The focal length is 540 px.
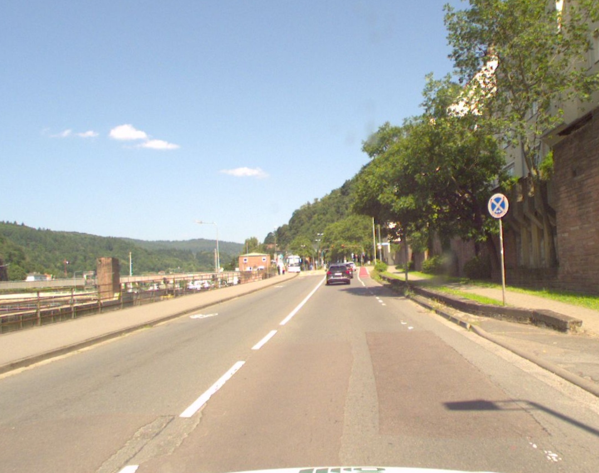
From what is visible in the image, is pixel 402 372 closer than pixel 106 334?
Yes

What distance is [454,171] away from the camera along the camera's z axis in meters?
25.6

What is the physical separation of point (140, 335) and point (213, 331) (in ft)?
7.87

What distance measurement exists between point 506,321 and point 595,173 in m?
6.31

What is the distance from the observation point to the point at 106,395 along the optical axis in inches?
273

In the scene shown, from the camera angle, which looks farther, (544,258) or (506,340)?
(544,258)

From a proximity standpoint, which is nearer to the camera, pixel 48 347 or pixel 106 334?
pixel 48 347

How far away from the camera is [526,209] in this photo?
22.3m

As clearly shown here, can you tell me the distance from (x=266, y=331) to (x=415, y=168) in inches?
448

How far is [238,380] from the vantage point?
7214 millimetres

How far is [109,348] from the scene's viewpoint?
1229 cm

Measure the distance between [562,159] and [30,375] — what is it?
647 inches

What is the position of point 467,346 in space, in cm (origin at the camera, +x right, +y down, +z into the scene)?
(305, 196, 947)

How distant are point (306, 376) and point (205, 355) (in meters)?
2.67

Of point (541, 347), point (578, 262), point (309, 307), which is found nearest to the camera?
point (541, 347)

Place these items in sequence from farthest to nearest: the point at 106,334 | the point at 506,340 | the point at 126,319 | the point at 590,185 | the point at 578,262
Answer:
the point at 126,319, the point at 578,262, the point at 590,185, the point at 106,334, the point at 506,340

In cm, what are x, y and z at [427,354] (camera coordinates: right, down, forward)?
(216, 194, 881)

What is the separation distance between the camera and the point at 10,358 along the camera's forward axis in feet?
35.5

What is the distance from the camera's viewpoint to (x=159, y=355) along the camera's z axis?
1022 centimetres

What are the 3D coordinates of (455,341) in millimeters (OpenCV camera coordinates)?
(3010, 1998, 10090)

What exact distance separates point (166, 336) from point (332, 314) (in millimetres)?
5567

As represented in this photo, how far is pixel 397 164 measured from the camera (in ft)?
75.9

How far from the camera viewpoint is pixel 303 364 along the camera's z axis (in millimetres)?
8372
